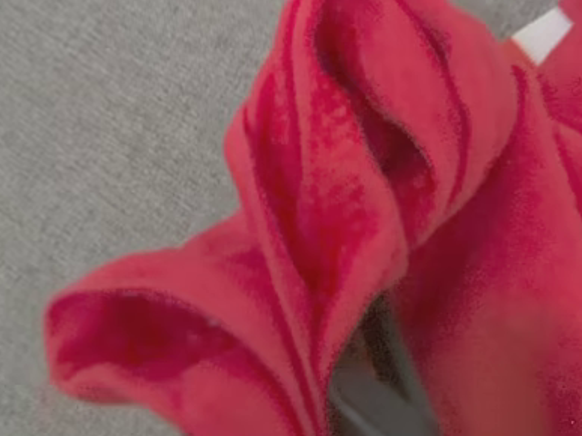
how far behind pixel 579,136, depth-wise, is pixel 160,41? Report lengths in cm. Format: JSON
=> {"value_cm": 3.7}
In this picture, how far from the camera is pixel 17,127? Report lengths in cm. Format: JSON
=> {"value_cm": 17.3}
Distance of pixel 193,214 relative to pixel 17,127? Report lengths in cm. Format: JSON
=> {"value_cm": 5.1}
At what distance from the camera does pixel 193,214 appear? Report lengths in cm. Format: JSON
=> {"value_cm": 15.7}
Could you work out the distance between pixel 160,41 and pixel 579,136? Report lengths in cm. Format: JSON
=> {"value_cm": 9.1}
